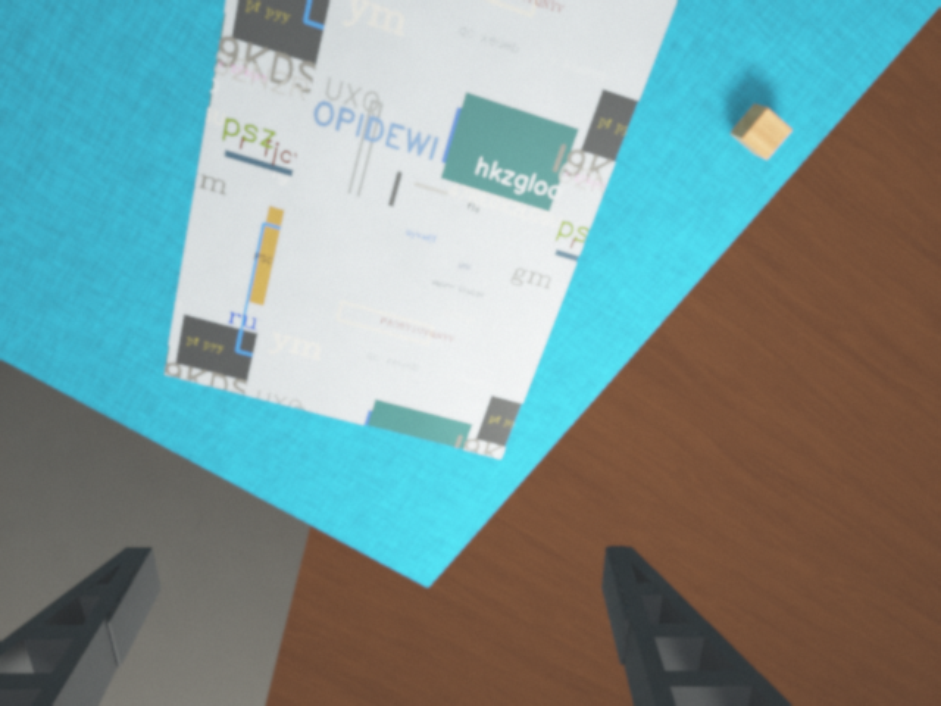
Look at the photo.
Input: With depth held fixed, what translation aligns the gripper with the cube @ column 760, row 131?
Output: right: 16.8 centimetres, up: 4.6 centimetres
Input: Find the gripper displacement, left-right and up-down in the camera view, that aligns it with pixel column 278, row 172.
Output: left: 8.0 centimetres, up: 2.4 centimetres
Input: gap between jaw tips and the sheet of paper @ column 402, row 200?
Output: 28.6 centimetres
